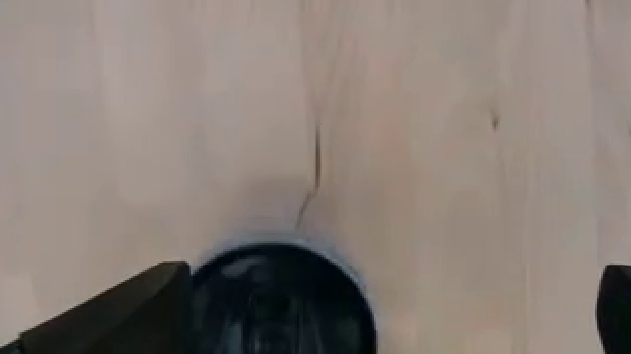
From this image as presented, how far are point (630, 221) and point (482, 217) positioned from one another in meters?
0.08

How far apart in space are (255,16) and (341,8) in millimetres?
41

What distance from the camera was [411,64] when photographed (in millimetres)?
314

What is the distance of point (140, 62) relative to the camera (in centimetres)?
30.7

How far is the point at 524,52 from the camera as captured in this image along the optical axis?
316 millimetres

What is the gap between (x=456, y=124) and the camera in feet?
1.04

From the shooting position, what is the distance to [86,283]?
0.31m

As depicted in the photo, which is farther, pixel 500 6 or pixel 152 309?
pixel 500 6

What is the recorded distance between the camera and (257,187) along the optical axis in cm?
31.5

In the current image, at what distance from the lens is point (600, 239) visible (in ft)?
1.07

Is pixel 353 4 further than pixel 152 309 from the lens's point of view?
Yes

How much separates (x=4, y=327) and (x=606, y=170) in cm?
30.8

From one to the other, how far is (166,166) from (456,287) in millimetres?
156

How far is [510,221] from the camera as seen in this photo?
323 millimetres

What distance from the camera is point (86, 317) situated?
83mm

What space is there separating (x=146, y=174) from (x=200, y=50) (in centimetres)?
6.5

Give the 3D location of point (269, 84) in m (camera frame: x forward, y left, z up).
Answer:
(0.311, 0.022, 0.044)

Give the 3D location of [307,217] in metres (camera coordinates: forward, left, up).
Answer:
(0.317, 0.004, -0.020)

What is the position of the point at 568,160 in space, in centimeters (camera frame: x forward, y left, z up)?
(32.2, -12.6, 0.8)

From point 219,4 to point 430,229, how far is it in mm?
150

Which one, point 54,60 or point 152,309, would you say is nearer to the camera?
point 152,309
